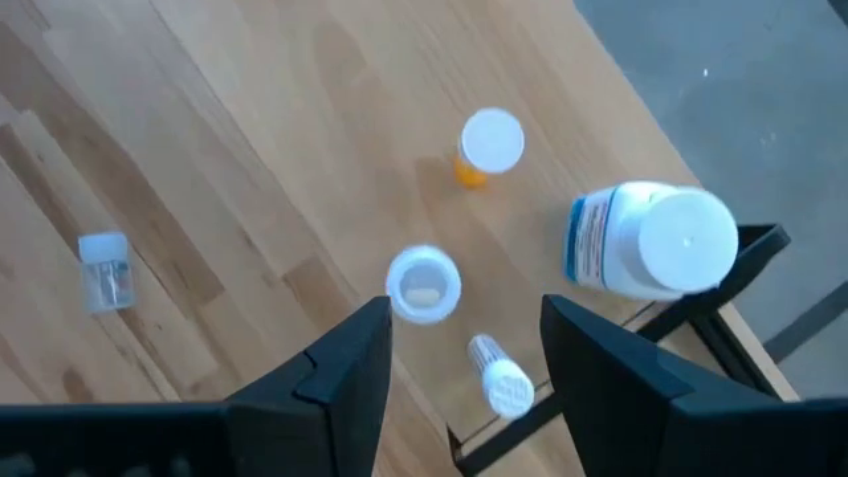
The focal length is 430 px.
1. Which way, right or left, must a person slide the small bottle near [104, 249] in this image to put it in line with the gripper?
Right
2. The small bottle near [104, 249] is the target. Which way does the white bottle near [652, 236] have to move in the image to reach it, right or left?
Left
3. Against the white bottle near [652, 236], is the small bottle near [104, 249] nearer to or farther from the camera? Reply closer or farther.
Farther
